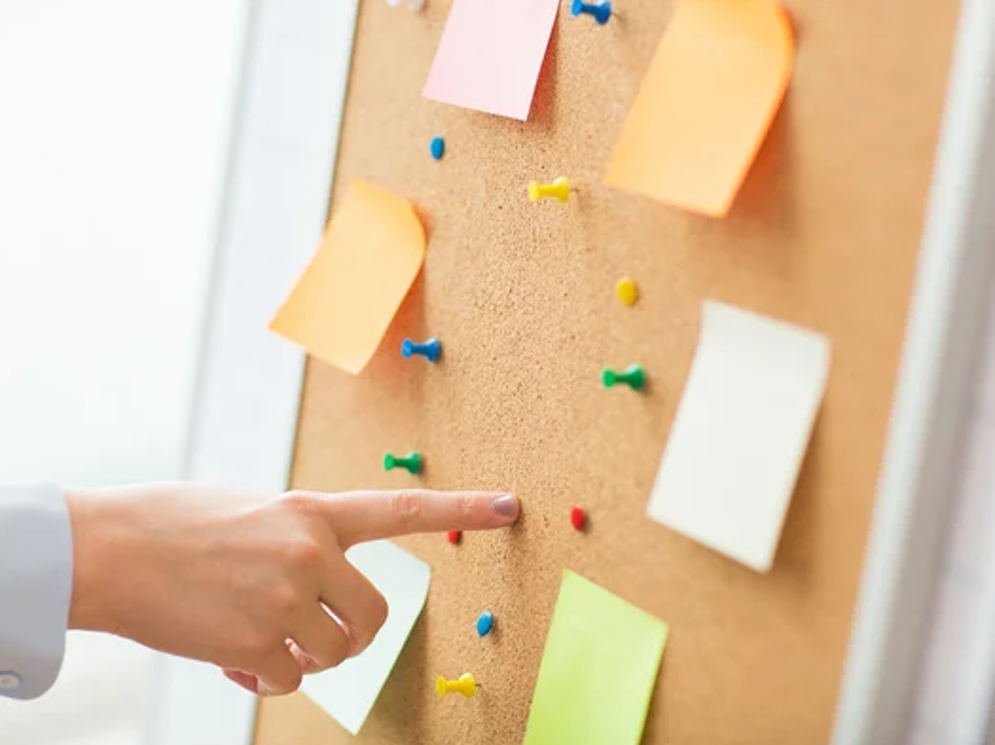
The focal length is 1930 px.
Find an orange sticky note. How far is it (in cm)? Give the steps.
Pixel: (355, 277)
Endpoints: (317, 357), (397, 196)
Size in the image = sqrt((397 - 317)^2 + (357 - 196)^2) = 180 px
Real size: about 7.3 cm
Distance from the camera = focal length * real size / size in the image = 1930 * 7.3 / 180 = 78.3 cm
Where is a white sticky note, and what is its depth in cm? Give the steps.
Pixel: (741, 433)
Endpoints: (713, 548), (770, 319)
Size in the image = sqrt((770 - 713)^2 + (548 - 319)^2) = 236 px
Real size: about 7.7 cm
Distance from the camera = focal length * real size / size in the image = 1930 * 7.7 / 236 = 63.0 cm
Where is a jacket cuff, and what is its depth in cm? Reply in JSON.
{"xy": [0, 592], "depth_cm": 68.1}
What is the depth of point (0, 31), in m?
0.949
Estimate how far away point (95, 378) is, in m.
1.044
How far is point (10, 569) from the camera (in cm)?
68.1
